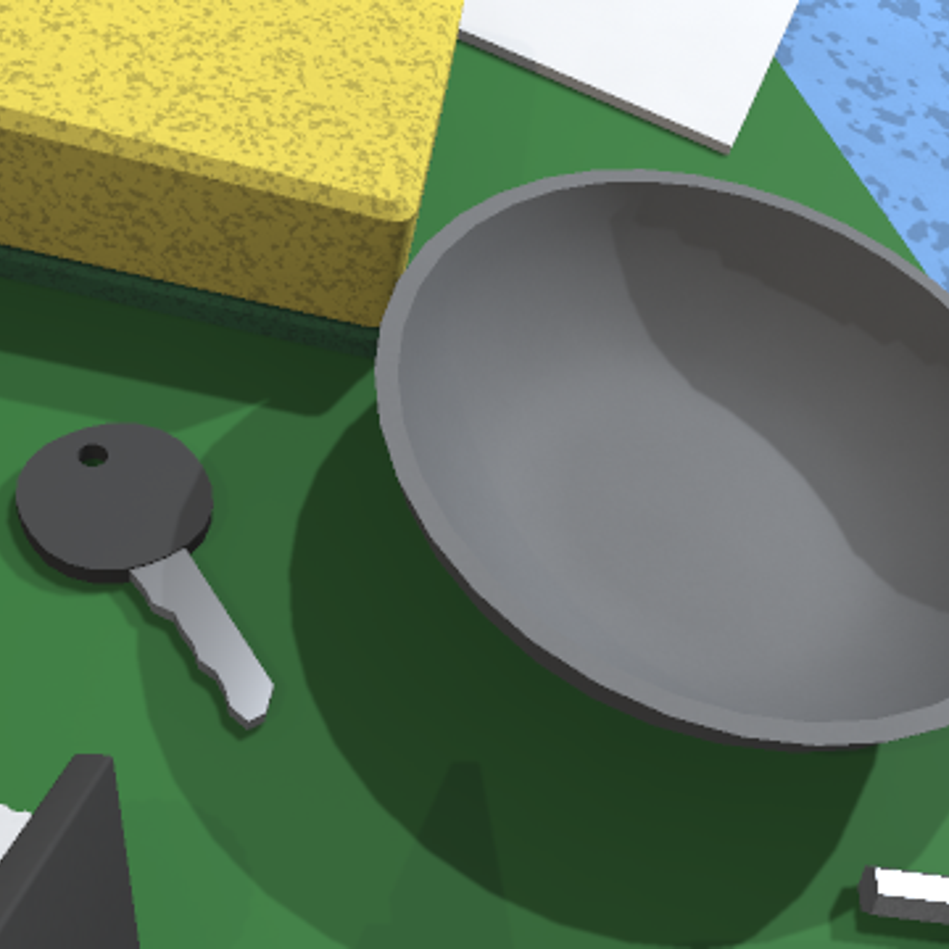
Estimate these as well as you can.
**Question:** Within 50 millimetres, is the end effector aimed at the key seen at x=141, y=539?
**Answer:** No.

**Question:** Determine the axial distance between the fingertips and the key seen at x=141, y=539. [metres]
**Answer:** 0.075 metres.

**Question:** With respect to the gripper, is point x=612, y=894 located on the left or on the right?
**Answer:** Left.

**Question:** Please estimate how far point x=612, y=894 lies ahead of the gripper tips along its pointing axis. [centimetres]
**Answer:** 5.0 centimetres.

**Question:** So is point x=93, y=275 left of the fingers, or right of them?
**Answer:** Left.

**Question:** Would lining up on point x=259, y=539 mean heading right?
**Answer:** No.

